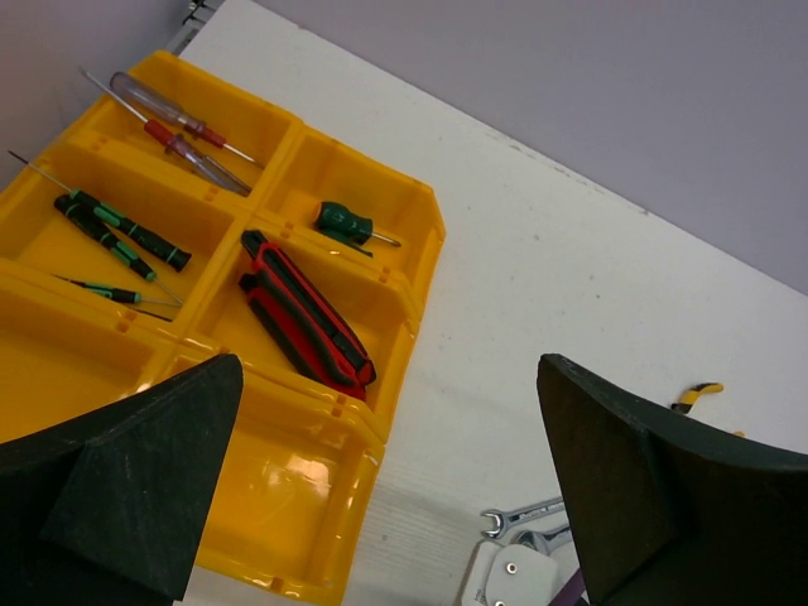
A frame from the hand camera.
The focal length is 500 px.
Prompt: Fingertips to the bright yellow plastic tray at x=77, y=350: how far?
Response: 300 millimeters

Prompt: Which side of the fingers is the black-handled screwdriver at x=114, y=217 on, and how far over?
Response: 226 millimeters left

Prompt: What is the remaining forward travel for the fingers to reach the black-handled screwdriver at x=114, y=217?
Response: 220 millimeters

